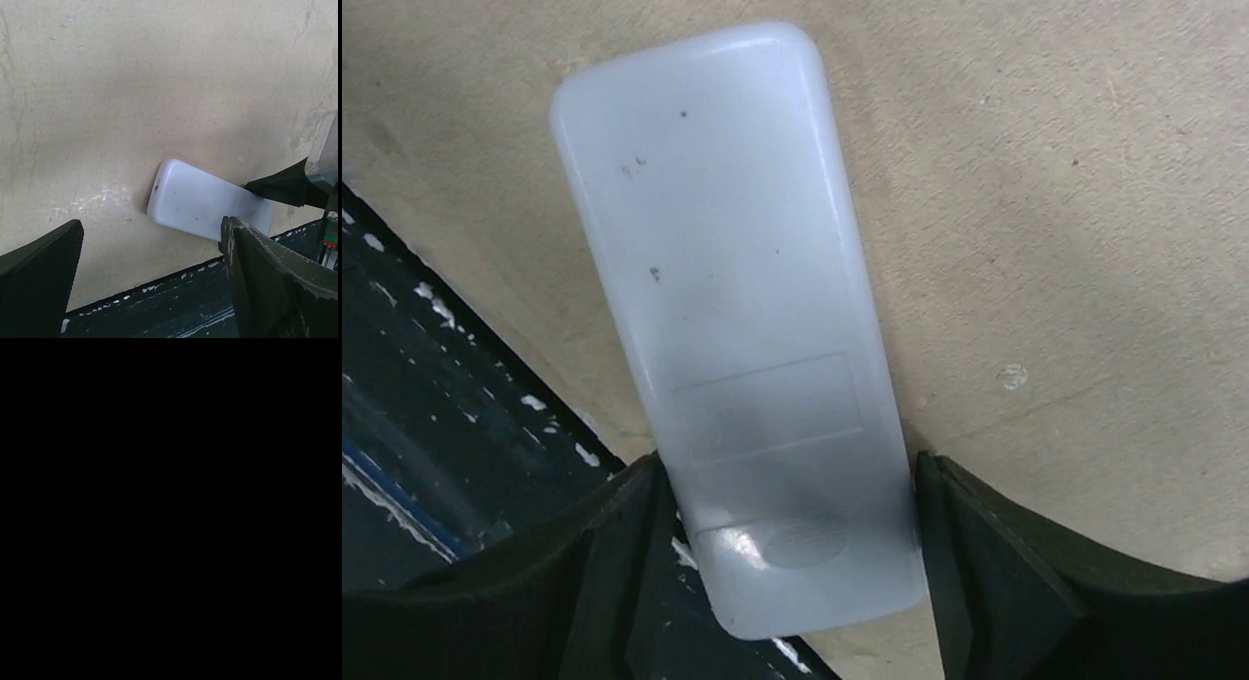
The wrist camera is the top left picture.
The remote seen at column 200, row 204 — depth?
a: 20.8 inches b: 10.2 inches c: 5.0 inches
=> b
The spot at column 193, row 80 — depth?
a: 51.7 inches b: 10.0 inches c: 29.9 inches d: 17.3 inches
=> b
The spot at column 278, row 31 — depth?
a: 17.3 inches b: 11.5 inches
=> b
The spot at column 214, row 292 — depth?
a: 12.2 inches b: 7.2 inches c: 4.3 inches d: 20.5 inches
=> a
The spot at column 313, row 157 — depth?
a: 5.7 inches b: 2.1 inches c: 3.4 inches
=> a
